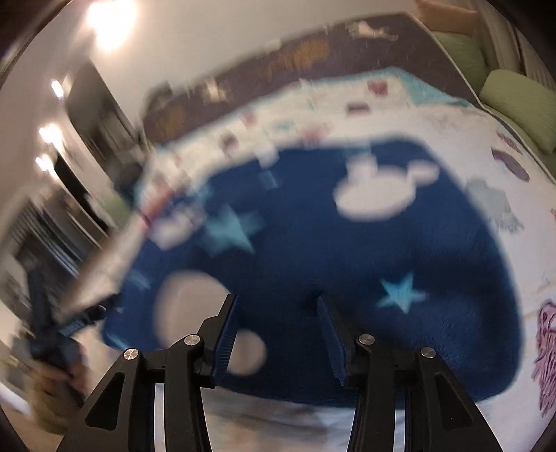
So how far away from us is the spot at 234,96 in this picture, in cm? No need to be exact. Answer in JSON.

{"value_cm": 93}

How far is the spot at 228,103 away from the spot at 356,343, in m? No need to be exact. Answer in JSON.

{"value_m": 1.21}

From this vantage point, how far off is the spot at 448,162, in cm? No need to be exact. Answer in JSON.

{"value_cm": 21}

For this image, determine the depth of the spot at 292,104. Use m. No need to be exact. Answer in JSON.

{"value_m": 0.71}

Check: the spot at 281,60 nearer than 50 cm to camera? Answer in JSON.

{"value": false}

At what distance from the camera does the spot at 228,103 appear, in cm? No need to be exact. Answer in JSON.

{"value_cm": 94}

